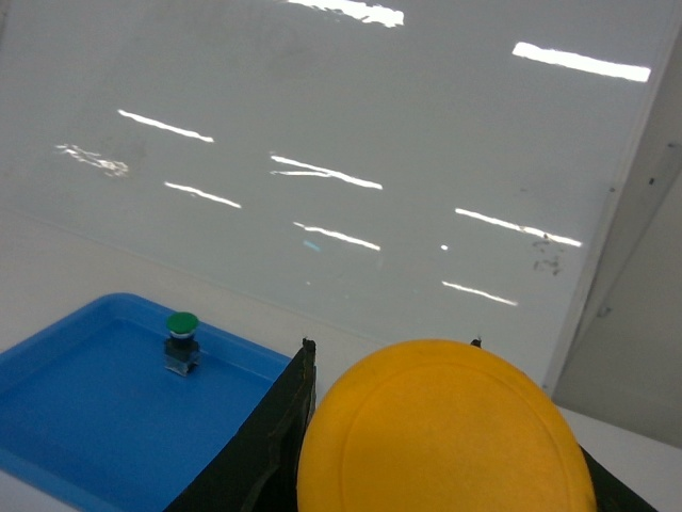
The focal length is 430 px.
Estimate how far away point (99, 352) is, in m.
0.55
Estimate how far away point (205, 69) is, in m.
0.74
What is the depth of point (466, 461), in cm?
6.1
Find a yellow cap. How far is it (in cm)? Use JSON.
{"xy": [432, 426], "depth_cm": 6.3}
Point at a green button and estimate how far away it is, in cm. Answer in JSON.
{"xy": [183, 322], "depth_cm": 51.4}
